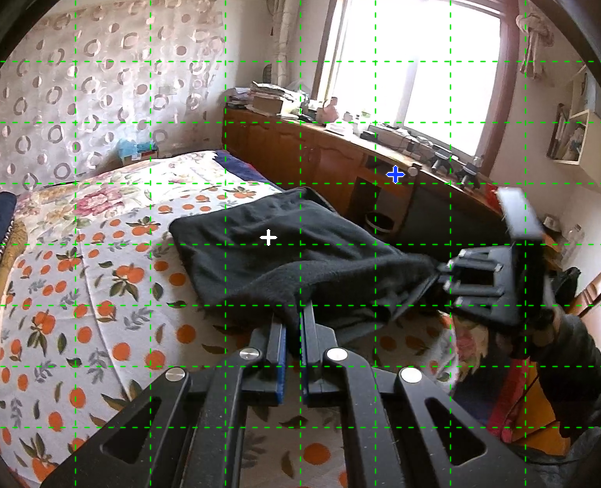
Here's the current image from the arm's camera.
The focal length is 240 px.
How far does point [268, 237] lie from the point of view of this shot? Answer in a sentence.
In camera coordinates, point [268, 237] has a depth of 1.0 ft.
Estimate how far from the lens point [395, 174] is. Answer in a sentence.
The picture puts point [395, 174] at a depth of 4.1 ft.
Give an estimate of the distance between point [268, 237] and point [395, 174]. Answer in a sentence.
Going straight from point [268, 237] to point [395, 174] covers 3.9 ft.
